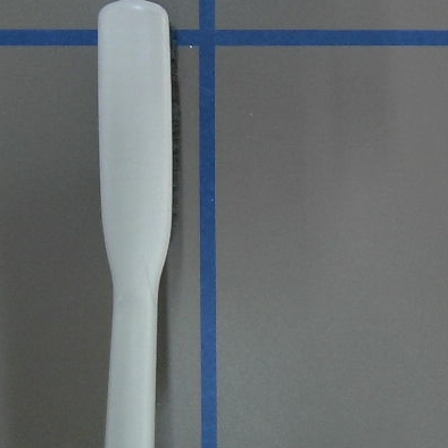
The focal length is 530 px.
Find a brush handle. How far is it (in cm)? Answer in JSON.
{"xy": [131, 396], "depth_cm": 28.4}
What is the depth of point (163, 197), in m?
0.308
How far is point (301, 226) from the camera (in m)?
0.337
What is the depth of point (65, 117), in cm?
33.3
